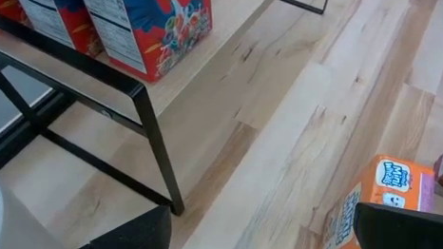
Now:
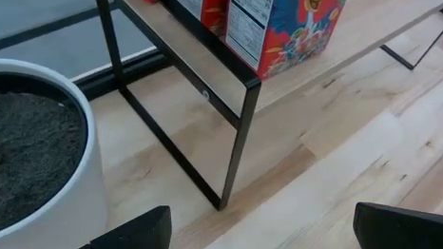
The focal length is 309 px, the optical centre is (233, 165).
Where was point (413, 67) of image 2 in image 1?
[322, 10]
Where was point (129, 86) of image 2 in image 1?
[51, 127]
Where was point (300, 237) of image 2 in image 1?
[265, 211]
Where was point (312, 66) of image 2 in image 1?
[204, 48]
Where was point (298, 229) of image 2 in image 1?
[261, 204]
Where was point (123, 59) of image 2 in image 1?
[31, 104]
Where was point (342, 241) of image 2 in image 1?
[305, 199]
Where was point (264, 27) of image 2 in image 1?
[130, 29]
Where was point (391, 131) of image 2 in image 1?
[319, 79]
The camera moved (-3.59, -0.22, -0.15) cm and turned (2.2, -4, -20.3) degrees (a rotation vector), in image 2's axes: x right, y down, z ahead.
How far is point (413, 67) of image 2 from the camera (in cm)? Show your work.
Match in image 1: (322, 10)
Lens distortion: small
Without the rotation = (322, 10) rotated by (-2.2, 4, 20.3) degrees = (391, 65)
Shift in x = 391 − 413 = -22 px
Pixels from centre = 391 − 233 = 158 px
Depth = (focal length × move right − pixels from centre × move ahead) ÷ shift = (309 × (-3.59) − 158 × (-0.15)) ÷ (-22) = (-1109.31 − (-23.7)) ÷ (-22) = -1085.61 ÷ (-22) = 49.3 cm
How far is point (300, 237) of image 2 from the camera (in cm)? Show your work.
Match in image 1: (265, 211)
Lens distortion: small
Without the rotation = (265, 211) rotated by (-2.2, 4, 20.3) degrees = (266, 236)
Shift in x = 266 − 300 = -34 px
Pixels from centre = 266 − 233 = 33 px
Depth = (focal length × move right − pixels from centre × move ahead) ÷ shift = (309 × (-3.59) − 33 × (-0.15)) ÷ (-34) = (-1109.31 − (-4.95)) ÷ (-34) = -1104.36 ÷ (-34) = 32.5 cm
